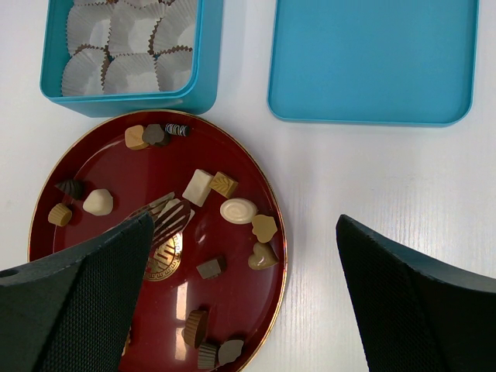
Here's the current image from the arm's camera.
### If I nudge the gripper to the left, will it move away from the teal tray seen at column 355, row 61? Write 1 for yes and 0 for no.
1

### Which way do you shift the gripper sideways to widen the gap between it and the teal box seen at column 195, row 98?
right

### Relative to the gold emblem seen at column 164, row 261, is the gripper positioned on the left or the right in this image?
right

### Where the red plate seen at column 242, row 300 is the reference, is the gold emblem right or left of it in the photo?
left

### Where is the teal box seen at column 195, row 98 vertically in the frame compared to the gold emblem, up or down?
up

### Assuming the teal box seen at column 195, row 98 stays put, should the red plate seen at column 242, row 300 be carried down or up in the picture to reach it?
up

